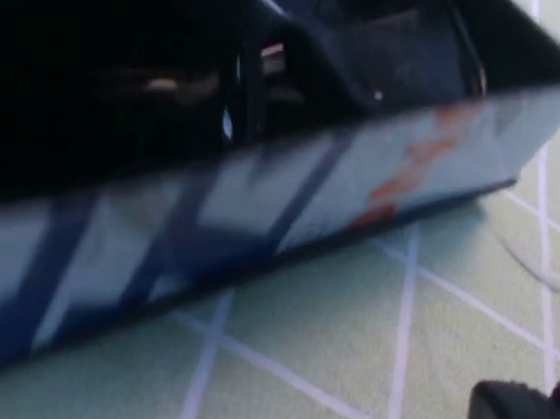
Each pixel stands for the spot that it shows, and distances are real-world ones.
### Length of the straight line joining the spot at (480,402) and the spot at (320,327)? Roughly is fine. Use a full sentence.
Measured point to point, the spot at (480,402) and the spot at (320,327) are 0.09 metres apart.

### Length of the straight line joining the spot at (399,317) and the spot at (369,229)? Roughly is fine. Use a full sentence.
Measured point to point, the spot at (399,317) and the spot at (369,229) are 0.02 metres apart.

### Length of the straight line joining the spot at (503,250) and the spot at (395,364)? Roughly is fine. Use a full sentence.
Measured point to point, the spot at (503,250) and the spot at (395,364) are 0.06 metres apart.

